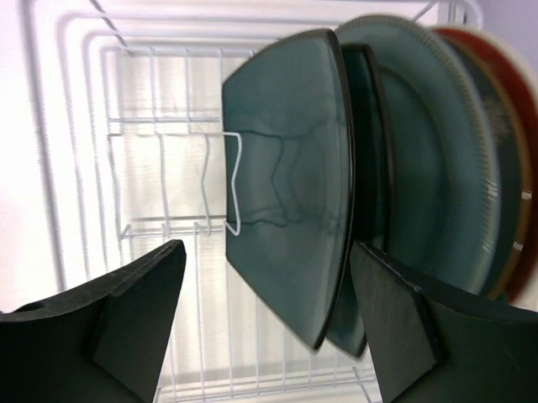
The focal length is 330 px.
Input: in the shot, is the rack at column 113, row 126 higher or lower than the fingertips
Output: The rack at column 113, row 126 is higher in the shot.
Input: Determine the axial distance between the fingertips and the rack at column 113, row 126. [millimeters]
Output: The rack at column 113, row 126: 181 mm.
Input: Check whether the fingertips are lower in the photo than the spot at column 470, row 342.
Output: No.
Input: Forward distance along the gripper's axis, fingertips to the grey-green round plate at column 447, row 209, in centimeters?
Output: About 2.1 cm, forward only.
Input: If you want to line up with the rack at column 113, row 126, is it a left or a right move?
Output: It's left for the rack at column 113, row 126.
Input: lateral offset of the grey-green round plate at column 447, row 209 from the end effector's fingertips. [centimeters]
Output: 8.9 cm to the right, approximately.
